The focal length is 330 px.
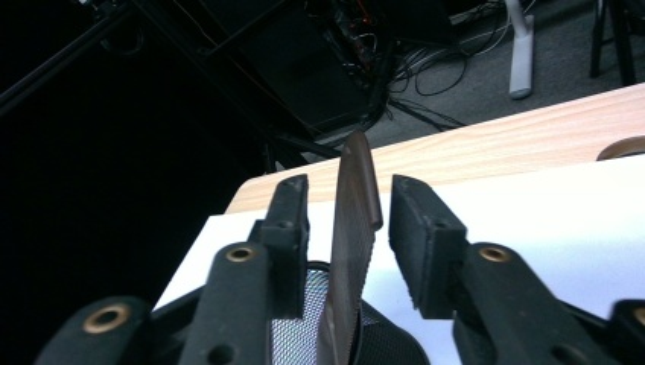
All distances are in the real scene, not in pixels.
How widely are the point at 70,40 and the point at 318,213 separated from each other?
112.2 cm

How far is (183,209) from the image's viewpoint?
1.292 meters

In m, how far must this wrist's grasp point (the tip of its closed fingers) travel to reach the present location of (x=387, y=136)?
1.470

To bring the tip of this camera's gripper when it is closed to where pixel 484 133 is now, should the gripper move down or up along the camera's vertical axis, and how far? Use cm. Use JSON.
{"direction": "up", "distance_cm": 6.0}

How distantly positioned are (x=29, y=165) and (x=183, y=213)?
0.492 metres

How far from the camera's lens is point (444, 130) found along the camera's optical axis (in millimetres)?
1319

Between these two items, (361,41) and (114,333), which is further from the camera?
(361,41)

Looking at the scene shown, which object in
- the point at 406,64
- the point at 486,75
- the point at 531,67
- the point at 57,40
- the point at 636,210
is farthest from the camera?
the point at 406,64

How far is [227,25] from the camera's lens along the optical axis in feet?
4.040

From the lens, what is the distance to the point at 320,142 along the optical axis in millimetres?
1743

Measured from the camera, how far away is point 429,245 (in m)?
0.075

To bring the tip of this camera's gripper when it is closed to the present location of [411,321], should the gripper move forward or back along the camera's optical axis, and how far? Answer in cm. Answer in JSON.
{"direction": "forward", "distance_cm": 13.0}

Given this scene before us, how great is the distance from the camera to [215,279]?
6.4cm

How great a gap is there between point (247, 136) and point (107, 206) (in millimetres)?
633

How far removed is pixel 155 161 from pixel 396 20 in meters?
1.381

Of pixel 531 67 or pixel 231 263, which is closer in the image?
pixel 231 263

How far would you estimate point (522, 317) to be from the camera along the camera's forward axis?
5.3 centimetres

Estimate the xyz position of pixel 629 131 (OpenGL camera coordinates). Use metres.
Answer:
(0.242, 0.040, -0.258)

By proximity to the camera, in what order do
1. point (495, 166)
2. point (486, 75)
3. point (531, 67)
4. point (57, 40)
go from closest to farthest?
point (495, 166) → point (57, 40) → point (531, 67) → point (486, 75)

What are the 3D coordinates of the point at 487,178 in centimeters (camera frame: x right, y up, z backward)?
(14.2, 0.3, -28.0)

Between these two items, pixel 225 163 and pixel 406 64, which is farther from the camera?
pixel 406 64

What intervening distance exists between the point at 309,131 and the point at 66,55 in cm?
98.9

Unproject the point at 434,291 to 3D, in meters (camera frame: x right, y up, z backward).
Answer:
(0.027, -0.026, -0.079)

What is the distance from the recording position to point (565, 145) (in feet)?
0.920

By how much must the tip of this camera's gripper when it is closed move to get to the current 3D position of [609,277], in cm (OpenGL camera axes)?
(15.7, -4.6, -7.6)

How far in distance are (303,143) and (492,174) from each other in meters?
1.278

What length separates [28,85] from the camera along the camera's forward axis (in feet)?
3.003
